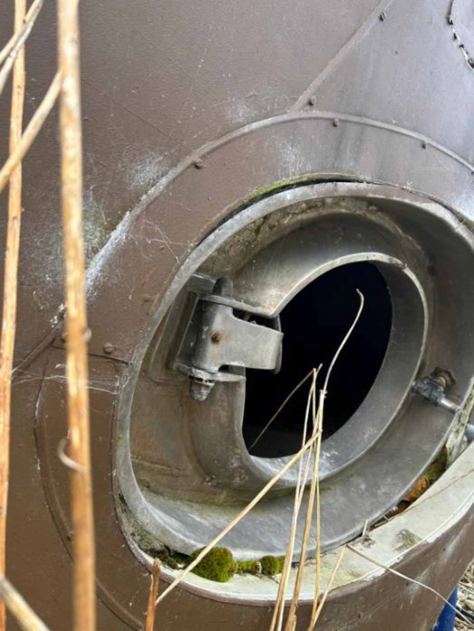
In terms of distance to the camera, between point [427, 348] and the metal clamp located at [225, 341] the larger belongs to point [427, 348].
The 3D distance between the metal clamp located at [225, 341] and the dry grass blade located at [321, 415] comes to 16.3 centimeters.
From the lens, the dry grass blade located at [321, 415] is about 99.9 centimeters away.
